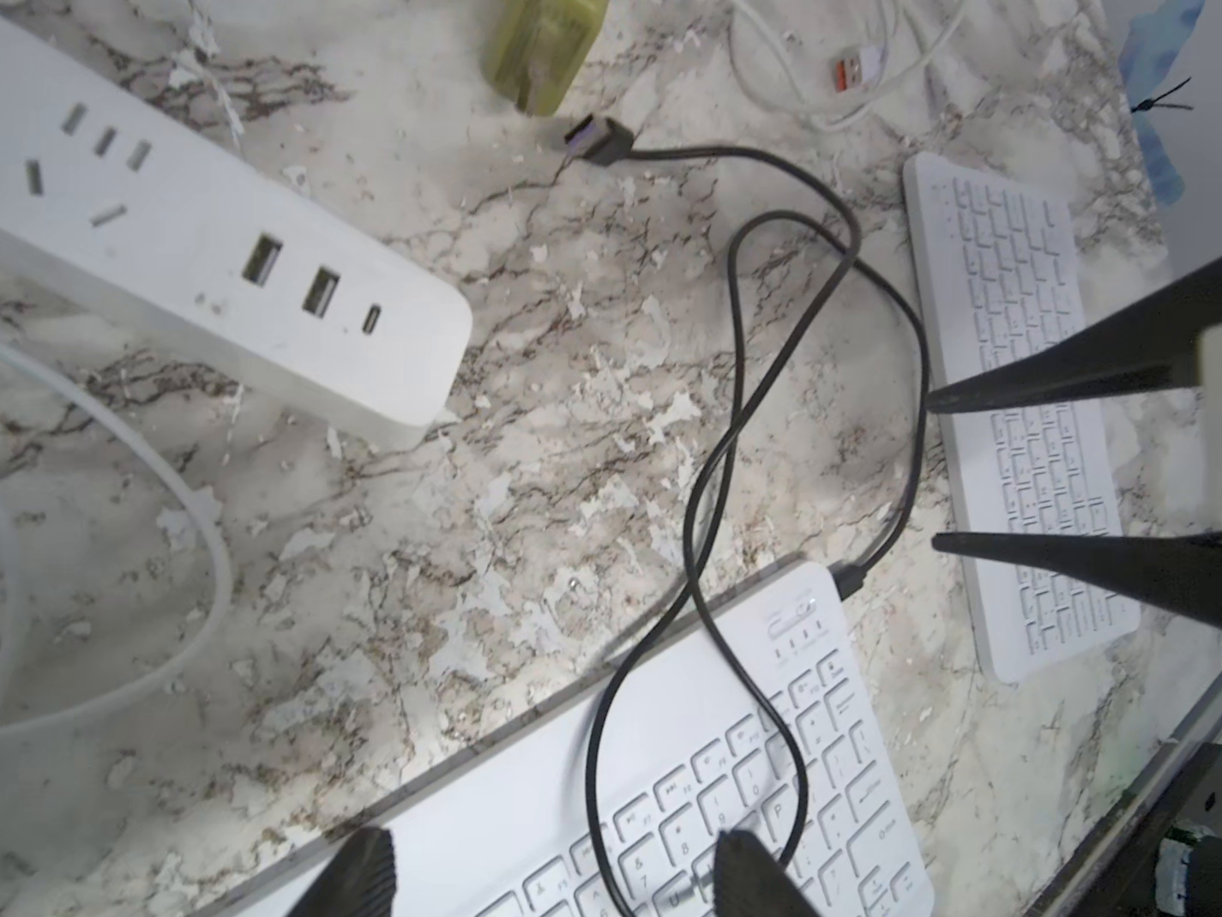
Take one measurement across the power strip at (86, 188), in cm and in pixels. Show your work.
Actual size ≈ 4.7 cm
Edge pixels: (41, 286), (130, 94)
Size in the image = √((130 - 41)² + (286 - 94)²) = 212 px
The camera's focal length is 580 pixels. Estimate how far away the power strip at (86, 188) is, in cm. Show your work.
Distance = focal length × actual size / size in the image = 580 × 4.7 / 212 = 12.9 cm
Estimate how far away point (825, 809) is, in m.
0.229
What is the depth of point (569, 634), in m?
0.191
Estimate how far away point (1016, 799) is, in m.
0.278
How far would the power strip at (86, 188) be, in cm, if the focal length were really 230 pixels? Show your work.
Distance = focal length × actual size / size in the image = 230 × 4.7 / 212 = 5.1 cm
